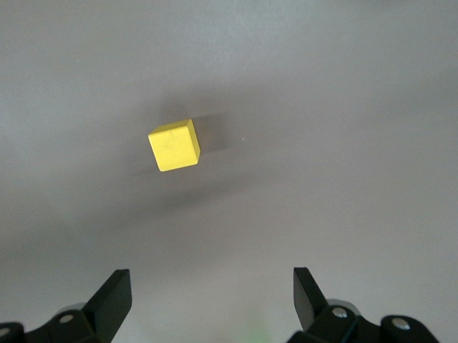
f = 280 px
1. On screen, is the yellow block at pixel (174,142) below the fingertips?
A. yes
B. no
B.
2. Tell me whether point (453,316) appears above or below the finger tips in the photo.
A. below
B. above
A.
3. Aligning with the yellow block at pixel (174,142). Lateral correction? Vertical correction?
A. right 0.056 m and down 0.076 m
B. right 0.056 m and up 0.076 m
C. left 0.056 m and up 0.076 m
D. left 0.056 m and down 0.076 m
C.
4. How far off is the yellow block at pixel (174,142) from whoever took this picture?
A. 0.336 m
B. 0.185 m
A.
